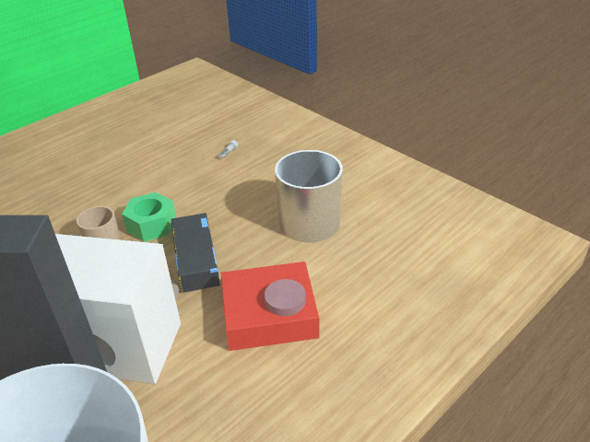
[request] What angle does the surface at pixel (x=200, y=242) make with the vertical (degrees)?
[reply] 90°
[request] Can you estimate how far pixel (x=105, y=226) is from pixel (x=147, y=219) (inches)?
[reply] 1.3 in
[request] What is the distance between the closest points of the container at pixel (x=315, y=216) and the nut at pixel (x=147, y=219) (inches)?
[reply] 3.6 in
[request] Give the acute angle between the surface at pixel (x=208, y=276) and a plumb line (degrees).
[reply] 0°
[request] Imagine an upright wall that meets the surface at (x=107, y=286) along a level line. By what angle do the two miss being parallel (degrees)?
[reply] 90°
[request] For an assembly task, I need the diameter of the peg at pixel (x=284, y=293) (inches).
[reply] 1.1 in
